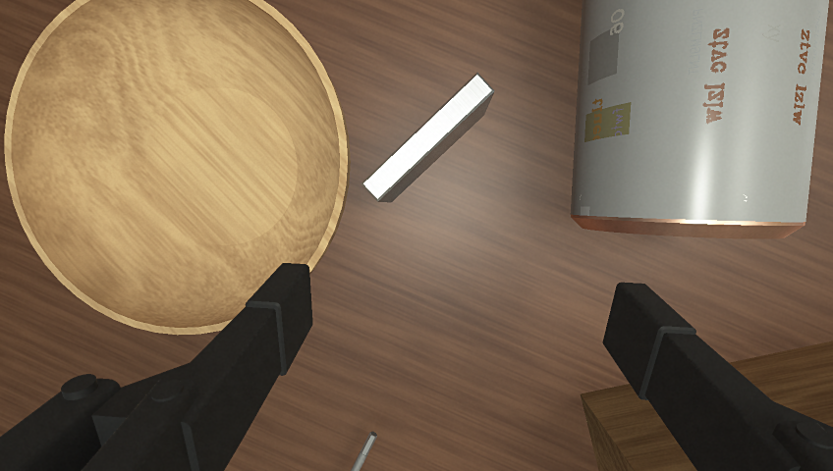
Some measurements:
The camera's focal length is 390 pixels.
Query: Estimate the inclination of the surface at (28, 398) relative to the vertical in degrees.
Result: Approximately 90 deg
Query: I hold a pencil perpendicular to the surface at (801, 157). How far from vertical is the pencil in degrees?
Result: Approximately 29 deg
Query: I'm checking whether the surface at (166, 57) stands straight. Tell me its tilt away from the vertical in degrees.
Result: Approximately 57 deg
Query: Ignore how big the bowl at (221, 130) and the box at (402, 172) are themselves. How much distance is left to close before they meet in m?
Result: Approximately 0.005 metres
